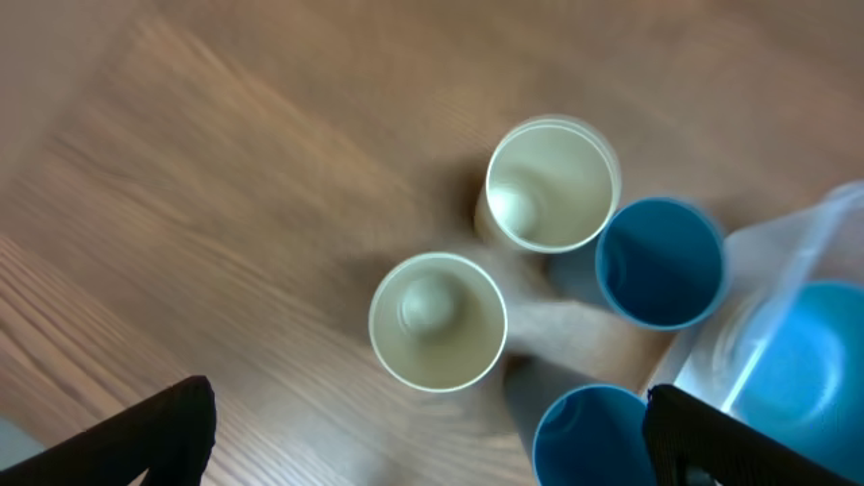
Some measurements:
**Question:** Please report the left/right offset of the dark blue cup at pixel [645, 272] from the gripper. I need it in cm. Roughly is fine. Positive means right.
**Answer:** 19

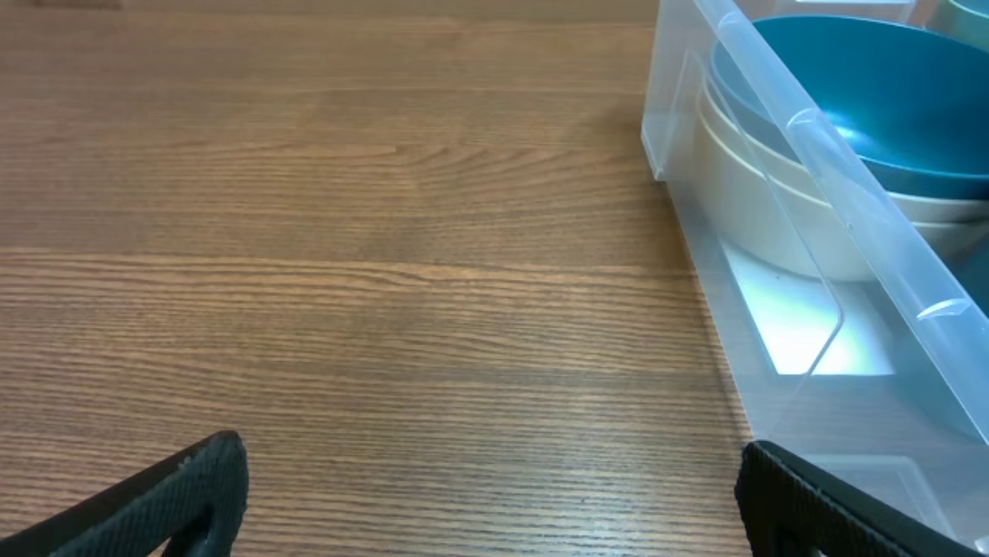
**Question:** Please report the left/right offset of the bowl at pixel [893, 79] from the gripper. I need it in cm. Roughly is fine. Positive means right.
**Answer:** 25

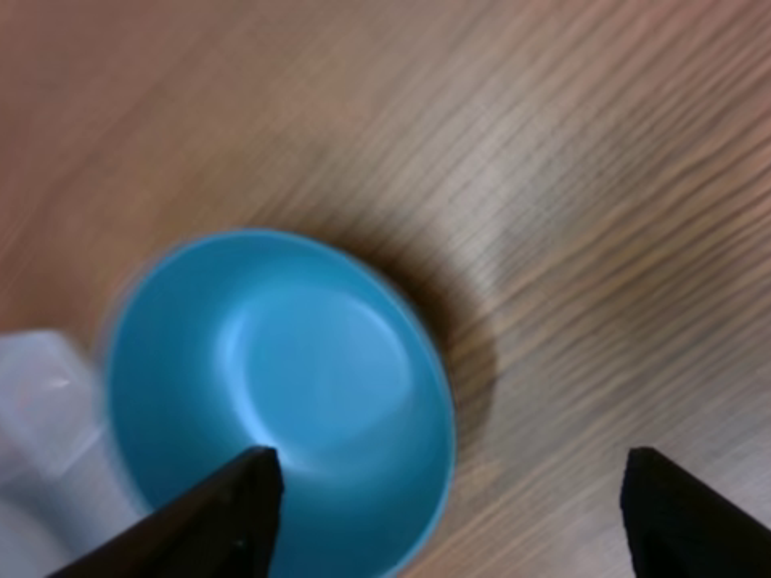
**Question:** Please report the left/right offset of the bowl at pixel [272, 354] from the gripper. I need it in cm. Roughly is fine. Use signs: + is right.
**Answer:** -10

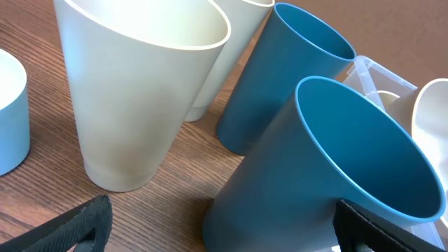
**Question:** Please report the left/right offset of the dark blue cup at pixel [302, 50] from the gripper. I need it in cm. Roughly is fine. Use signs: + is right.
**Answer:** 7

